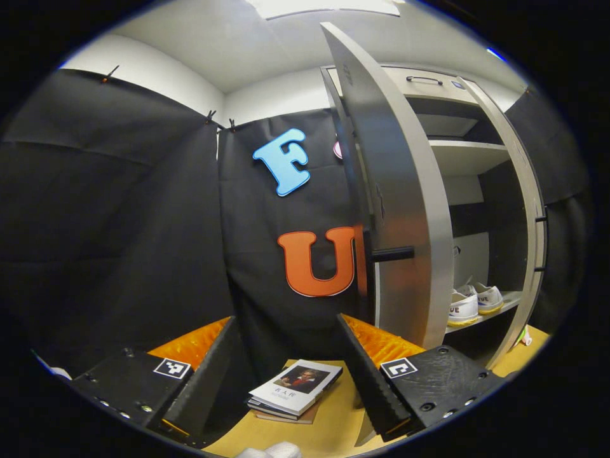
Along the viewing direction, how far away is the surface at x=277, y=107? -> 1.441 m
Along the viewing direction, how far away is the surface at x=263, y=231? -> 0.860 m
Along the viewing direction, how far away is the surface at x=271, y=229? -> 0.859 m
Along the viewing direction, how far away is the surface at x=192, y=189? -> 0.719 m
